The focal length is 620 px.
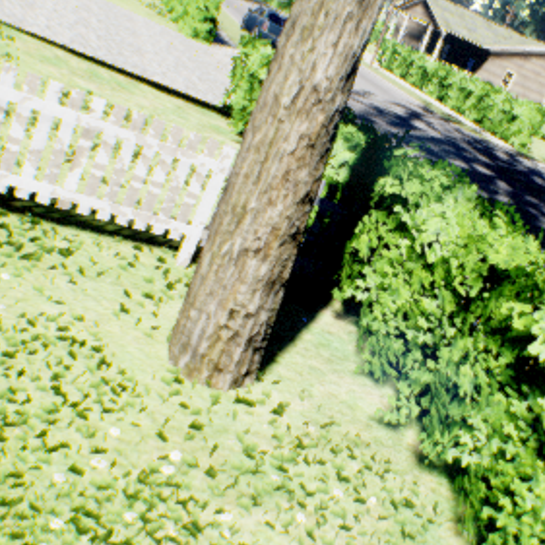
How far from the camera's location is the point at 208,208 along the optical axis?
23.4 feet

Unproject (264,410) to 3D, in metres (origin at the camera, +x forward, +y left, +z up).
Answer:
(5.54, 0.02, -1.19)

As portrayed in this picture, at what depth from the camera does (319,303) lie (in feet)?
25.2

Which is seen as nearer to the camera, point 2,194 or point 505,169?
point 2,194

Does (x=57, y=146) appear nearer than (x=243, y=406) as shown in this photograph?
No

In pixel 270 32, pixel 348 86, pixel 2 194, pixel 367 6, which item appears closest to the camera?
pixel 367 6

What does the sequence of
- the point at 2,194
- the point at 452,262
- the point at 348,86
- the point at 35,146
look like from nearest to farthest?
the point at 348,86 < the point at 452,262 < the point at 35,146 < the point at 2,194

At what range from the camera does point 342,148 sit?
8.09 meters

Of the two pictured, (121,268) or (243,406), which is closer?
(243,406)

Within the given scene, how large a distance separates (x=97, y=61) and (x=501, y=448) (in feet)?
42.5

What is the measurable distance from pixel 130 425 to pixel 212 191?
297cm

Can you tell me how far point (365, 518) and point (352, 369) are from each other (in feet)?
6.64

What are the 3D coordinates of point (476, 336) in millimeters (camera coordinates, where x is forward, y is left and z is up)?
(5098, -1754, -548)

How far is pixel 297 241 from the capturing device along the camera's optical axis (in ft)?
17.0

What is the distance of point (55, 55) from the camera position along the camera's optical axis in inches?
526

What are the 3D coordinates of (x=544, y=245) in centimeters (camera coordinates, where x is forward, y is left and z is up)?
(1414, -662, 66)

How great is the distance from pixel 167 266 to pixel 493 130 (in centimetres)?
2935

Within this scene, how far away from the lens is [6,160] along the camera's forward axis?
6.58 m

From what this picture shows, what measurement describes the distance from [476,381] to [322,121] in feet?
7.67

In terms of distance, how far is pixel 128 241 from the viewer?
7518 mm

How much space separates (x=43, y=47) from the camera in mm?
13465

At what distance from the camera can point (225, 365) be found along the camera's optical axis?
5.51 metres

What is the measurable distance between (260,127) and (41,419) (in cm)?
255
